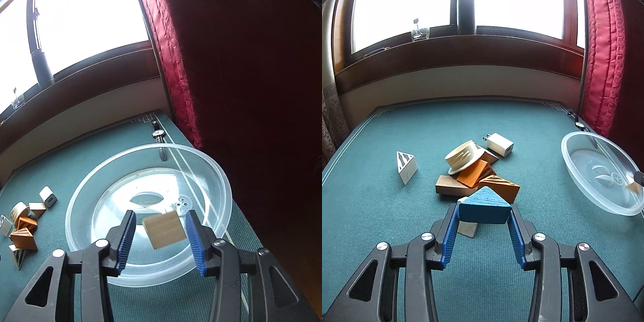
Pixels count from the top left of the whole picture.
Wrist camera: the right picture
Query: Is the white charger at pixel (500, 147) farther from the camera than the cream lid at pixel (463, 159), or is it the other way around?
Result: the white charger
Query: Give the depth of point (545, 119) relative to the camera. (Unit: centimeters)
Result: 41.2 centimeters, roughly.
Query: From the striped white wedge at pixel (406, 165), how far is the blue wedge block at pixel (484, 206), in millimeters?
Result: That's roughly 168 millimeters.
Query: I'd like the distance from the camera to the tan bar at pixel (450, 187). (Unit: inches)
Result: Its depth is about 7.9 inches.
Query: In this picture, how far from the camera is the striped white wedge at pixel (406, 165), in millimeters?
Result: 215 millimeters, roughly.
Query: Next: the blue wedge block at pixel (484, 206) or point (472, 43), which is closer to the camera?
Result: That's the blue wedge block at pixel (484, 206).
